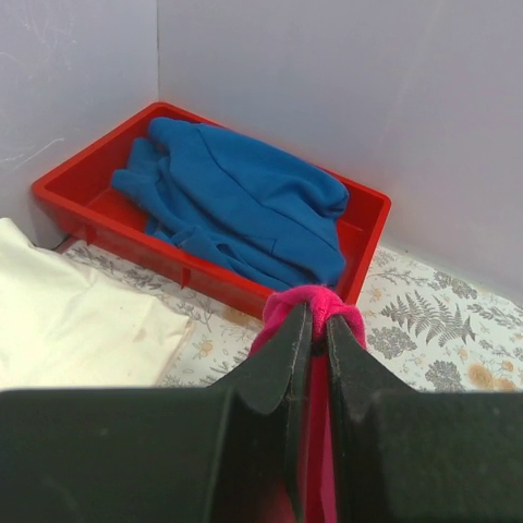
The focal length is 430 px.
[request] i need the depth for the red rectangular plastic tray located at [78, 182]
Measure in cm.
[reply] Somewhere near 58.6 centimeters.
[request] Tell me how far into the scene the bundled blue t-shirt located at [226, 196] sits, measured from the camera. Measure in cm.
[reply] The camera is 60.0 centimeters from the bundled blue t-shirt located at [226, 196].
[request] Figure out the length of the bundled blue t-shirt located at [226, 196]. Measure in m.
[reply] About 0.348 meters, I think.
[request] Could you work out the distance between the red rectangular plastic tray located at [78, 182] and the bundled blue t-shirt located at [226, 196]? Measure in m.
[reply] Around 0.203 meters, point to point.
